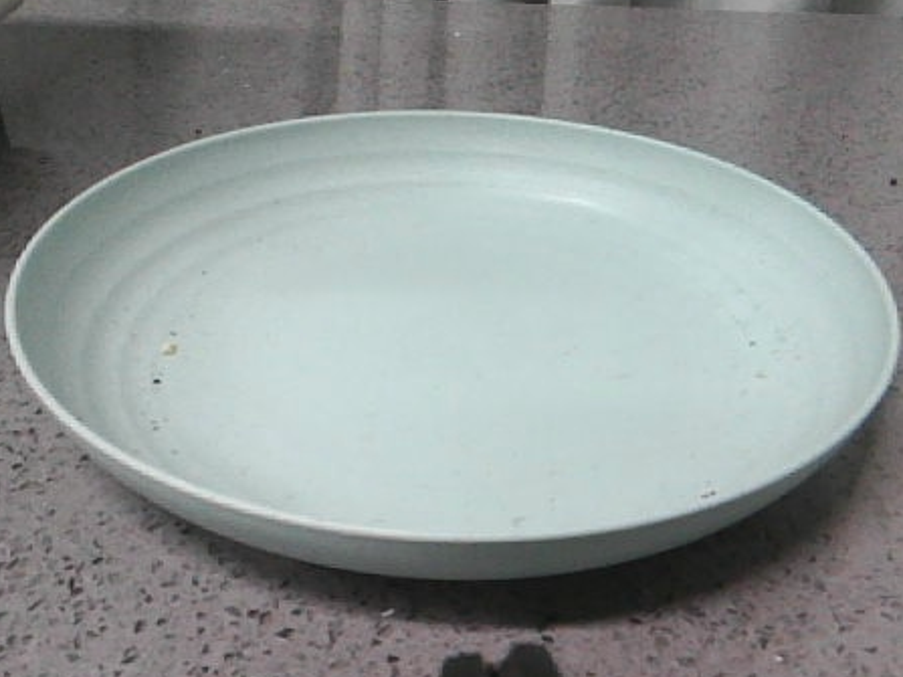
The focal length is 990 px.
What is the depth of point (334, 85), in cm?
43.0
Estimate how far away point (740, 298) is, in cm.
27.9
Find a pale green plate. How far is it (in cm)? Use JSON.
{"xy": [455, 326], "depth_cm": 26.5}
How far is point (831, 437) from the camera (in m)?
0.189
